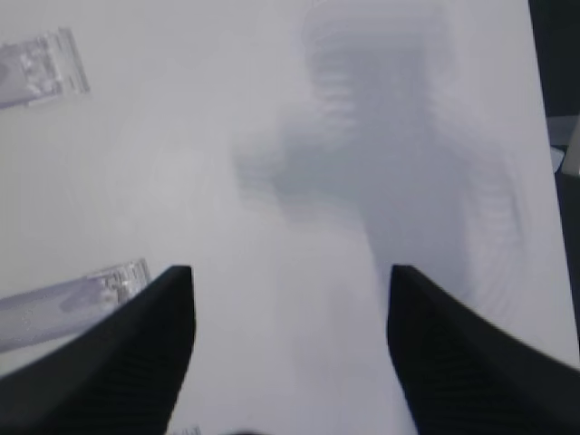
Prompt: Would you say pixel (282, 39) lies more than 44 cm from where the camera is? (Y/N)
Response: N.

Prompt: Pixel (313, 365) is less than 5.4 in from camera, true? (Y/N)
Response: N.

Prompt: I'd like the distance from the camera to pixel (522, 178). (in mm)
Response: About 284 mm.

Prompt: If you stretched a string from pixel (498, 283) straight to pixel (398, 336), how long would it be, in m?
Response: About 0.214 m.

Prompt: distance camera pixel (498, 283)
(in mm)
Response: About 296 mm.

